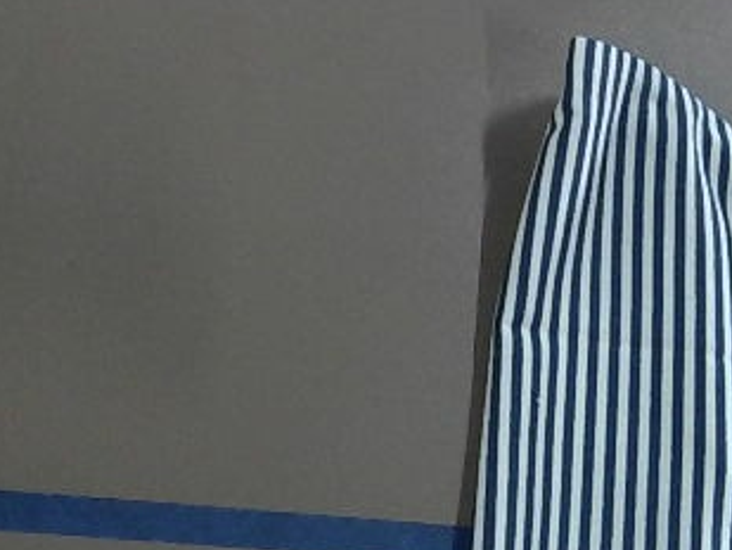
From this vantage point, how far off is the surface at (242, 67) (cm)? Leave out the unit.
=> 33
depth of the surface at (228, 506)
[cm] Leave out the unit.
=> 30
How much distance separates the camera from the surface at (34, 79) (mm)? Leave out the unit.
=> 318
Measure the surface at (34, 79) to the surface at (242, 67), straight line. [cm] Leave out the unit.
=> 6
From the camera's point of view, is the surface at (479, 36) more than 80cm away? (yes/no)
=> No.
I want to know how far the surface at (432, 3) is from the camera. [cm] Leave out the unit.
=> 35
